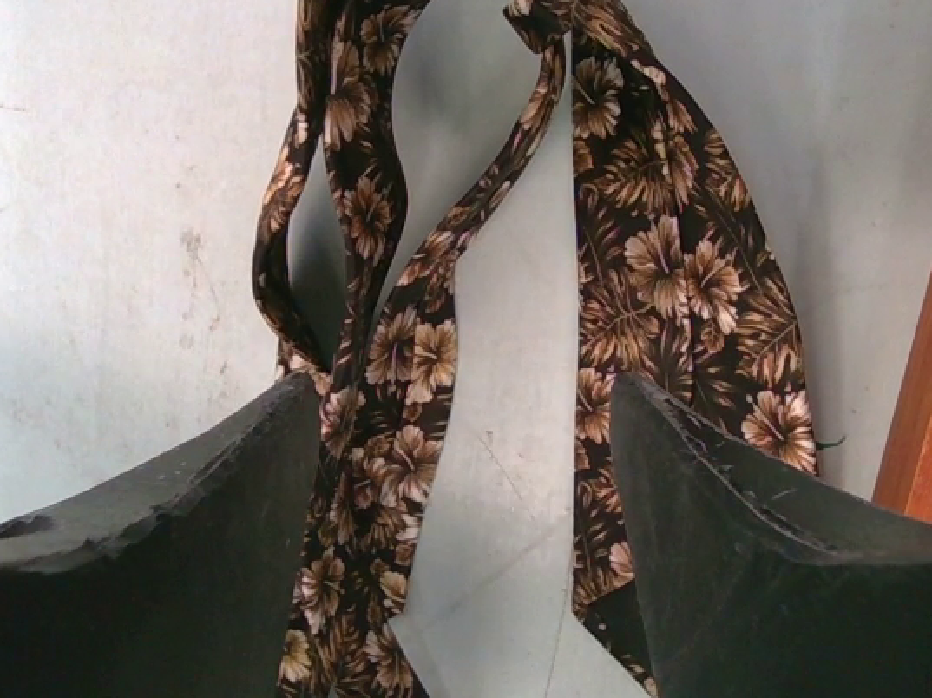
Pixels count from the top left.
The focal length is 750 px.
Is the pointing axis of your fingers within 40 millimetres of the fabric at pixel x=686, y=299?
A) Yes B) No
B)
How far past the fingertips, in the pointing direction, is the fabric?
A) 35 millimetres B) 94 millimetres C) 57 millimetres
C)
